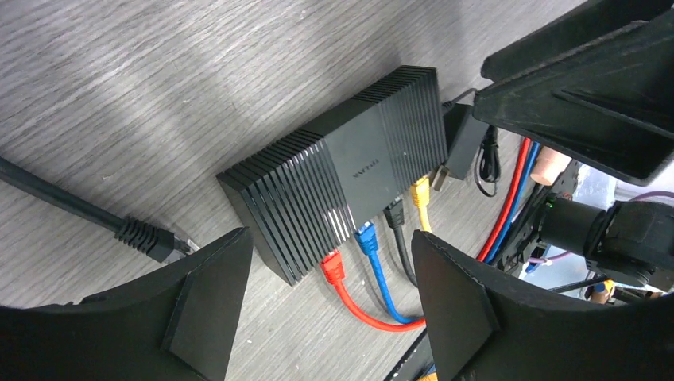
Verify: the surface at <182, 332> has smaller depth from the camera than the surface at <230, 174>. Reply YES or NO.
YES
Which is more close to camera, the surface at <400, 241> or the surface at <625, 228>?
That would be the surface at <400, 241>.
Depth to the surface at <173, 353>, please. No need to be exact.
3 in, roughly.
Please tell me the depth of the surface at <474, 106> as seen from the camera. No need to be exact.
Maybe 7 in.
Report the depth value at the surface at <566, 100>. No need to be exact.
Looks like 6 in.
